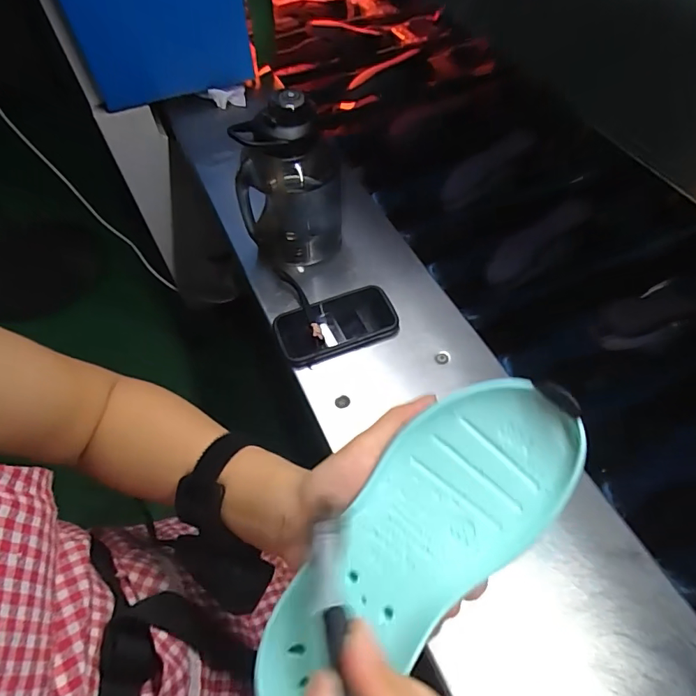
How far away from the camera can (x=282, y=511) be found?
273 millimetres

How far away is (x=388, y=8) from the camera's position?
127.3cm

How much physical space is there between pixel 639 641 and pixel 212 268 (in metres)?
1.15

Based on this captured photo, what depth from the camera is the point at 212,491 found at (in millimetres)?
302

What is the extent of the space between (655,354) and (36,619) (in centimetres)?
71.2

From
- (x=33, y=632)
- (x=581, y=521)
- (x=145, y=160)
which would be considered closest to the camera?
(x=33, y=632)

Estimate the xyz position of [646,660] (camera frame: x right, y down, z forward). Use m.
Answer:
(0.264, 0.274, 0.421)

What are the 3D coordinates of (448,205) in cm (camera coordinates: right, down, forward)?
(18.1, -25.6, 82.1)

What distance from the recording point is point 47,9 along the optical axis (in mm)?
839

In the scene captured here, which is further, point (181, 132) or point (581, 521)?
point (181, 132)

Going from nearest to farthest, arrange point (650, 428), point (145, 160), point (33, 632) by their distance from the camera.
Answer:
point (33, 632)
point (650, 428)
point (145, 160)

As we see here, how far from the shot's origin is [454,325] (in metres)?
0.62

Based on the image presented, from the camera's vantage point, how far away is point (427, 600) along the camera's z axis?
0.24 m

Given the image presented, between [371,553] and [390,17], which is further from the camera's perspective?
[390,17]

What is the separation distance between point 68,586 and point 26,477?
84 millimetres

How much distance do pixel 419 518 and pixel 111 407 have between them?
0.22 meters

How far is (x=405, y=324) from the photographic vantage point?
0.63m

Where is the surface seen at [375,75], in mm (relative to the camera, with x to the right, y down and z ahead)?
(61, -592, 987)

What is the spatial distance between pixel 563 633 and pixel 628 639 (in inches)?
2.25

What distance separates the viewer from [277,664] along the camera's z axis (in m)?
0.25

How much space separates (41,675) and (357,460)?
0.577ft

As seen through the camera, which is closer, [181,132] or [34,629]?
[34,629]

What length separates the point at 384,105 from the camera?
1.03 m
